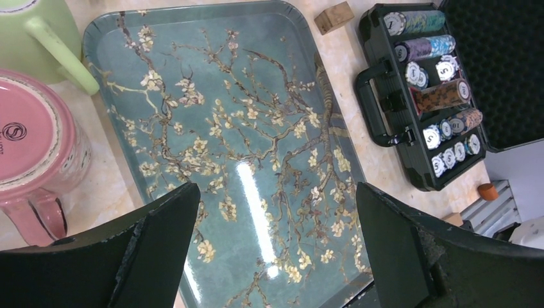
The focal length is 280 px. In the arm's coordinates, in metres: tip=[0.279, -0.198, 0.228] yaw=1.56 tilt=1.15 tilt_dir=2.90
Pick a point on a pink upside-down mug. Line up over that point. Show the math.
Pink upside-down mug: at (28, 137)
Where the gripper would land: (196, 204)
Gap right in the picture: about -0.133 m
Gap up in the picture: about 0.036 m
Picture right, in the arm's axes = (cos(yaw), sin(yaw)) = (cos(1.56), sin(1.56)) = (0.011, 1.000)
Picture up, in the arm's axes = (-sin(yaw), cos(yaw)) = (-1.000, 0.011)
Move = gap right * picture right + gap up * picture up = -0.133 * (0.011, 1.000) + 0.036 * (-1.000, 0.011) = (-0.037, -0.133) m
Goal = tip + move = (0.279, -0.198) + (-0.037, -0.133) = (0.242, -0.331) m
Distance to move = sqrt((-0.037)^2 + (-0.133)^2) = 0.138 m
Lined up to begin with (within 0.02 m)? 0.138 >= 0.02, so no
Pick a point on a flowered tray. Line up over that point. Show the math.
Flowered tray: at (212, 84)
Where the gripper would land: (196, 204)
Gap right in the picture: about 0.009 m
Gap up in the picture: about 0.153 m
Picture right, in the arm's axes = (cos(yaw), sin(yaw)) = (cos(1.56), sin(1.56)) = (0.011, 1.000)
Picture up, in the arm's axes = (-sin(yaw), cos(yaw)) = (-1.000, 0.011)
Move = gap right * picture right + gap up * picture up = 0.009 * (0.011, 1.000) + 0.153 * (-1.000, 0.011) = (-0.153, 0.011) m
Goal = tip + move = (0.279, -0.198) + (-0.153, 0.011) = (0.126, -0.187) m
Distance to move = sqrt((-0.153)^2 + 0.011^2) = 0.153 m
Lined up to begin with (within 0.02 m)? 0.153 >= 0.02, so no
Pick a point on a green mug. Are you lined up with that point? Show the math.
Green mug: at (33, 33)
Where the gripper would land: (196, 204)
Gap right in the picture: about -0.149 m
Gap up in the picture: about 0.121 m
Picture right, in the arm's axes = (cos(yaw), sin(yaw)) = (cos(1.56), sin(1.56)) = (0.011, 1.000)
Picture up, in the arm's axes = (-sin(yaw), cos(yaw)) = (-1.000, 0.011)
Move = gap right * picture right + gap up * picture up = -0.149 * (0.011, 1.000) + 0.121 * (-1.000, 0.011) = (-0.123, -0.148) m
Goal = tip + move = (0.279, -0.198) + (-0.123, -0.148) = (0.156, -0.346) m
Distance to move = sqrt((-0.123)^2 + (-0.148)^2) = 0.192 m
Lined up (within 0.02 m)? 0.192 >= 0.02, so no
